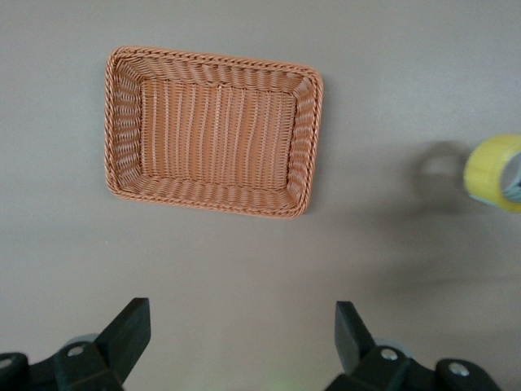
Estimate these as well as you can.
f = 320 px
the tape at (492, 167) from fingertips, gripper axes:
right: 0.315 meters; up: 0.082 meters; forward: 0.259 meters
Own-frame vertical TCP shift toward the woven basket at (214, 132):
up
the woven basket at (214, 132) left-right relation to gripper:
left
